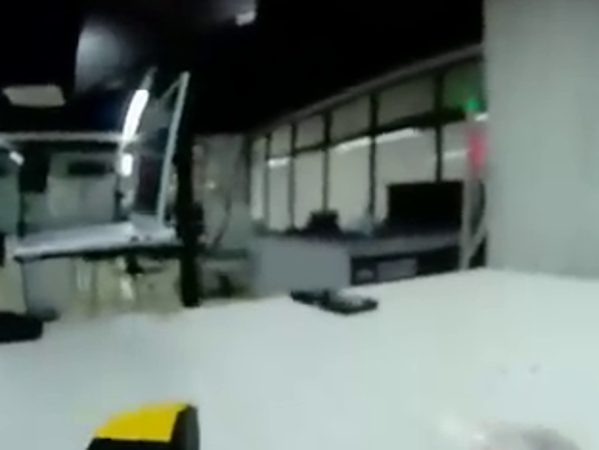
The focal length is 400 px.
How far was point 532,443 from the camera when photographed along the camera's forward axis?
0.671 feet

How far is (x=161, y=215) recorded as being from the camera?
602 millimetres

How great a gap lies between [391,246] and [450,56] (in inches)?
85.67

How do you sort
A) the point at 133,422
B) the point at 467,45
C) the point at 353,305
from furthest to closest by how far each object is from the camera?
the point at 467,45 → the point at 353,305 → the point at 133,422

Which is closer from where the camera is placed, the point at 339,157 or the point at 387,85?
the point at 387,85

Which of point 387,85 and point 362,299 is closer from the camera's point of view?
point 362,299

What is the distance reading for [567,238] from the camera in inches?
86.12

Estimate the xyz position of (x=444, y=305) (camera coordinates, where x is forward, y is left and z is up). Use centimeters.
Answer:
(64.1, -24.1, -13.7)

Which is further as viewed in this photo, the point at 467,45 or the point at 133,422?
the point at 467,45

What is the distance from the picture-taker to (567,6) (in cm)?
210.3

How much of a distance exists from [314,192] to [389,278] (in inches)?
123.22

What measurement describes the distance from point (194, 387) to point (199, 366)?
5.3cm

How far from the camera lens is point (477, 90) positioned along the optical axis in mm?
3475

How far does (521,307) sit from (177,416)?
0.634 meters

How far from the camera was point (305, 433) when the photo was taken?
28.0 cm

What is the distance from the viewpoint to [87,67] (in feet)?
2.603

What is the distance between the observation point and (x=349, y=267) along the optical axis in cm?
223.3

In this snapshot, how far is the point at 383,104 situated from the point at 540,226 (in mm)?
2684

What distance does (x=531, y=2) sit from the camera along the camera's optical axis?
91.73 inches

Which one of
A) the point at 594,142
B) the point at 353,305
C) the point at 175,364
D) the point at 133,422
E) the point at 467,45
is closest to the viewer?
the point at 133,422

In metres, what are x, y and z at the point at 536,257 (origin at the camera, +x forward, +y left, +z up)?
(2.362, -1.565, -0.220)

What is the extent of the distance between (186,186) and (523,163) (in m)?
2.437

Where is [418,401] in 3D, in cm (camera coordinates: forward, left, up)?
(31.6, -9.6, -15.3)
